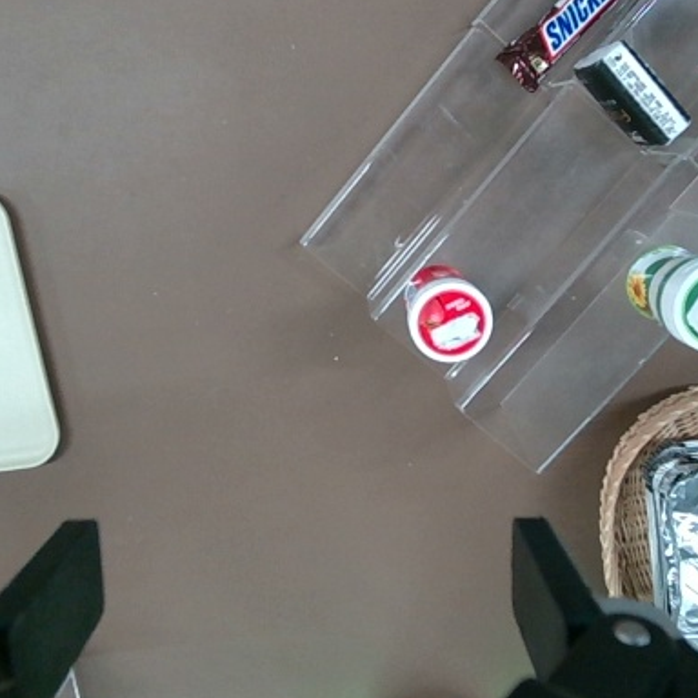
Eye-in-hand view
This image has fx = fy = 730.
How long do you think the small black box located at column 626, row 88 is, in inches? 3 inches.
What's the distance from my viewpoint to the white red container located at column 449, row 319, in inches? 16 inches.
